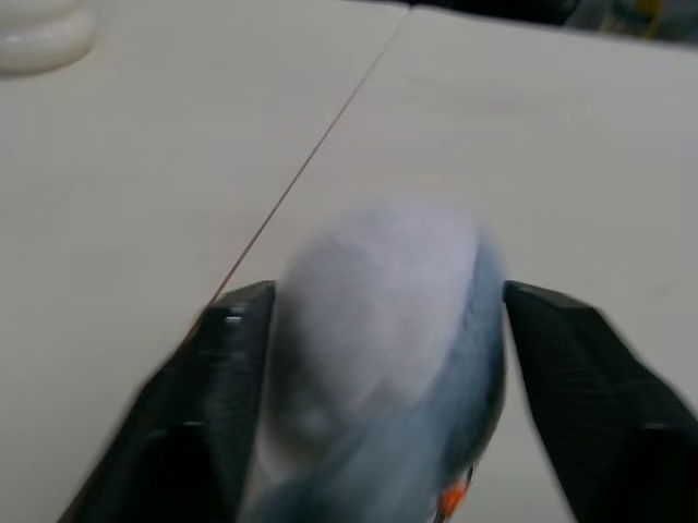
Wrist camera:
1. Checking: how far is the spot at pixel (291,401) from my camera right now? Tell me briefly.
Depth: 8cm.
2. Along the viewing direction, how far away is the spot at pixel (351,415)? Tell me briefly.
Somewhere near 8cm.
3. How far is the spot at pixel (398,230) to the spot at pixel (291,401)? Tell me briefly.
Close to 4cm.
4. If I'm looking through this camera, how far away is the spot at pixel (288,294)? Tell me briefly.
About 10cm.
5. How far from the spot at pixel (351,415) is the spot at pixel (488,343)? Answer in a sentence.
It's about 3cm.
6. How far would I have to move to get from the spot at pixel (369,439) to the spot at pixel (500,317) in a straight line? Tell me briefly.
approx 4cm
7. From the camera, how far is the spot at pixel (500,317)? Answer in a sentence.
Its depth is about 9cm.
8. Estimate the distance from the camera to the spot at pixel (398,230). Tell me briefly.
Looks like 9cm.
